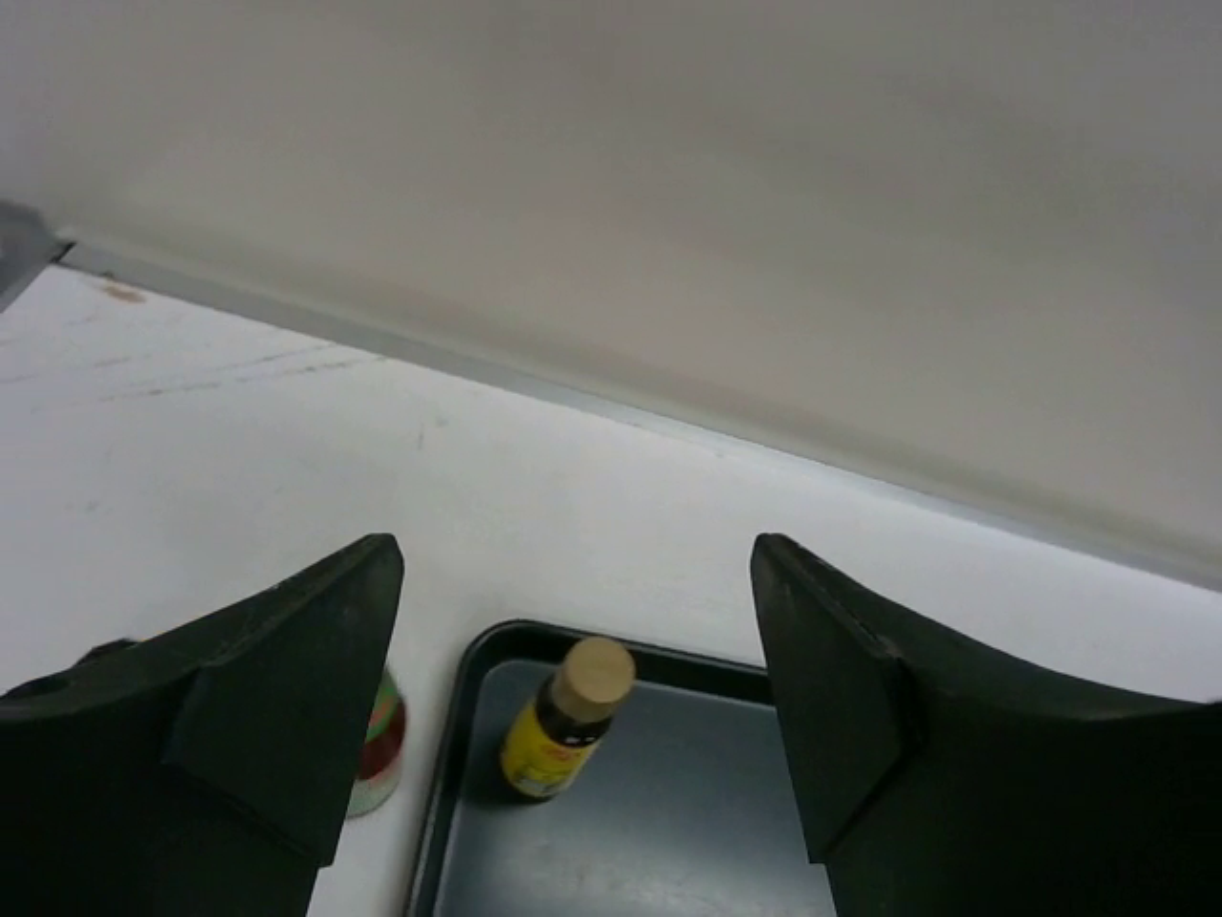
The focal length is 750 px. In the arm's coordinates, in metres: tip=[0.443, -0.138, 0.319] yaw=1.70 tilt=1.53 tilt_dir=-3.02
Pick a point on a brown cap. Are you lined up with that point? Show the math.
Brown cap: pixel (596, 673)
Going straight down, the gripper lands at: (434, 835)
Error right in the image ~ 0.046 m
Error up in the image ~ 0.038 m
Image right, in the arm's axes = (cos(yaw), sin(yaw)) = (cos(1.70), sin(1.70)) = (-0.129, 0.992)
Image up, in the arm's axes = (-sin(yaw), cos(yaw)) = (-0.992, -0.129)
Move = error right * image right + error up * image up = 0.046 * (-0.129, 0.992) + 0.038 * (-0.992, -0.129) = (-0.044, 0.041) m
Target = tip + move = (0.443, -0.138) + (-0.044, 0.041) = (0.399, -0.097) m
Length of the move = sqrt((-0.044)**2 + 0.041**2) = 0.060 m
Lined up (within 0.02 m)? 0.060 >= 0.02, so no
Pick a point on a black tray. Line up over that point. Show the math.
Black tray: pixel (676, 822)
Going straight down, the gripper lands at: (434, 835)
Error right in the image ~ 0.136 m
Error up in the image ~ 0.019 m
Image right, in the arm's axes = (cos(yaw), sin(yaw)) = (cos(1.70), sin(1.70)) = (-0.129, 0.992)
Image up, in the arm's axes = (-sin(yaw), cos(yaw)) = (-0.992, -0.129)
Move = error right * image right + error up * image up = 0.136 * (-0.129, 0.992) + 0.019 * (-0.992, -0.129) = (-0.036, 0.132) m
Target = tip + move = (0.443, -0.138) + (-0.036, 0.132) = (0.407, -0.006) m
Length of the move = sqrt((-0.036)**2 + 0.132**2) = 0.137 m
Already lined up (within 0.02 m)? 0.137 >= 0.02, so no
